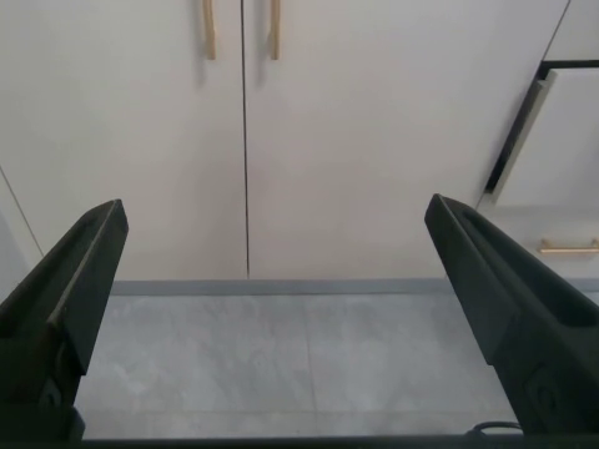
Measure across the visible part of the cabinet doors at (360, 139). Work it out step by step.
Real span: about 40.1 cm
Opposite edges: (247, 139), (503, 139)
Span in the image = 503 - 247 = 256 px
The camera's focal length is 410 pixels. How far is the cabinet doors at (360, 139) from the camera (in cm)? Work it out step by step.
Depth = focal length * real span / span in the image = 410 * 40.1 / 256 = 64.2 cm
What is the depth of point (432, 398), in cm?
79.1
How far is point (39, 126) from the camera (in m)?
0.601
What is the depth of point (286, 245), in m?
0.795
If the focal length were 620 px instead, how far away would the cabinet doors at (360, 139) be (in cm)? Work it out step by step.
Depth = focal length * real span / span in the image = 620 * 40.1 / 256 = 97.1 cm
